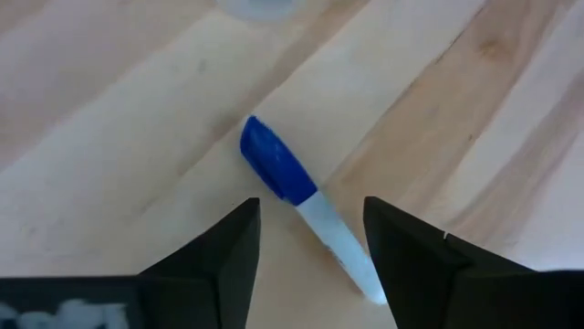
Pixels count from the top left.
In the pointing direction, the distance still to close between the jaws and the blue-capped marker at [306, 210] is 8 mm.
